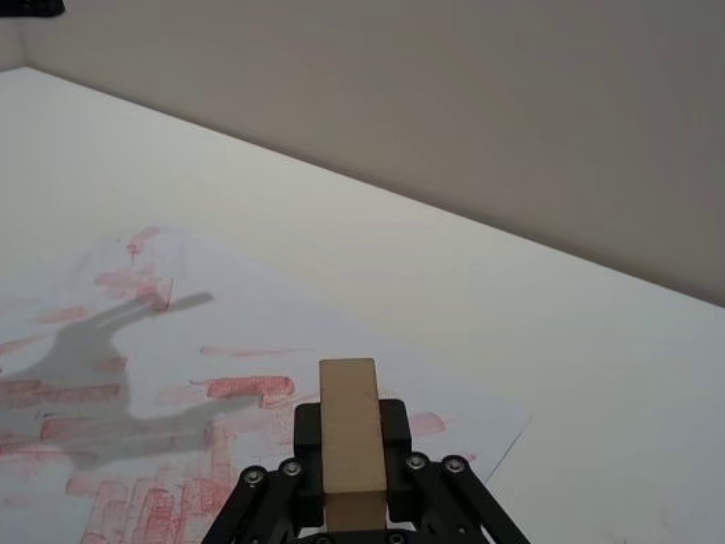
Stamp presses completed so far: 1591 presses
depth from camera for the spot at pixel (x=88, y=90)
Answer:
64.3 centimeters
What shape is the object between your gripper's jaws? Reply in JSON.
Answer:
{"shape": "rectangular block"}
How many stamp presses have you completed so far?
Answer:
1591 presses
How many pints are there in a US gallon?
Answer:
There are 8 pints in a US gallon.
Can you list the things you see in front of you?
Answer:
I see a tan block in my black gripper, a white sheet of paper with red marks, a white tabletop, a plain wall and part of a dark object in the top left corner.
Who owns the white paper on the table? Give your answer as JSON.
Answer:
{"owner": null, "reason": "can't tell from the photo"}
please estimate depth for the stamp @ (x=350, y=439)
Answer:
14.8 centimeters
